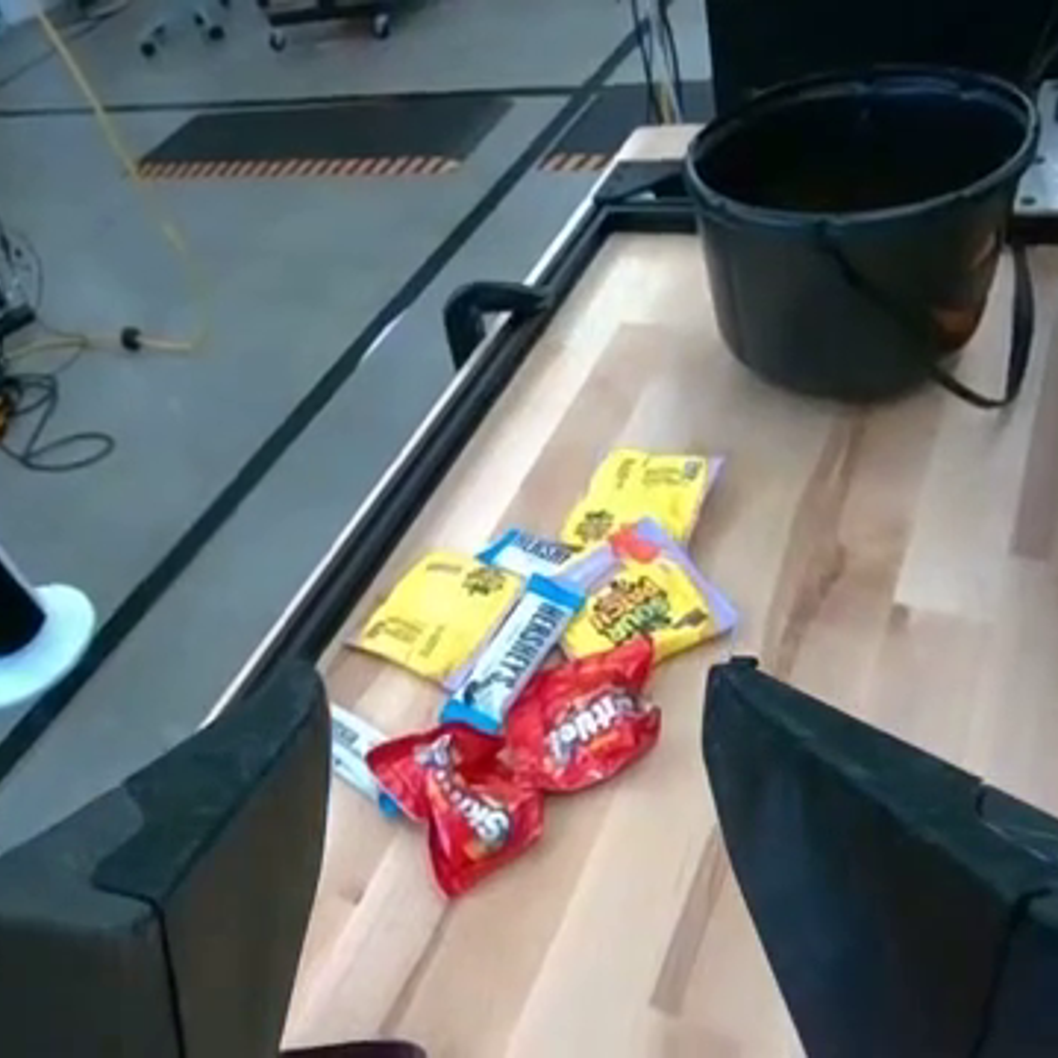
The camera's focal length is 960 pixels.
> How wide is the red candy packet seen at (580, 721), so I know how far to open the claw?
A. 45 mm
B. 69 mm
B.
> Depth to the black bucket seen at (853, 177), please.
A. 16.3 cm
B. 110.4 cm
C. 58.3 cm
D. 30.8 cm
C.
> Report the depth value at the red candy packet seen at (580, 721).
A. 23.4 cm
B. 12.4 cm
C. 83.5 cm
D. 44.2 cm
D.
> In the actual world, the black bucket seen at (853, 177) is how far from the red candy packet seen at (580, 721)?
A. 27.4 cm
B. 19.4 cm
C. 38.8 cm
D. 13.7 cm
C.
